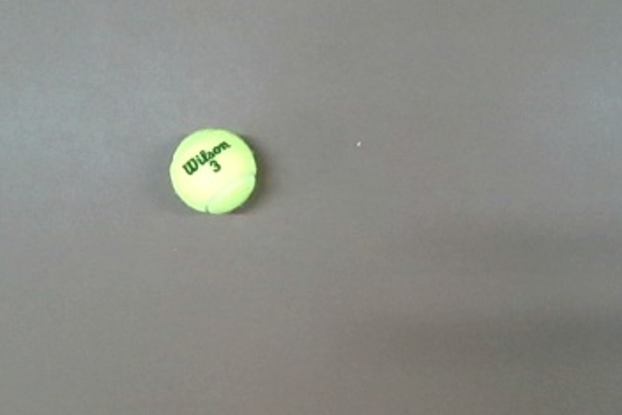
Operator: Determine whether the yellow-green tennis ball located at 214,165 is narrower than 0.16 m. (Y/N)
Robot: Y
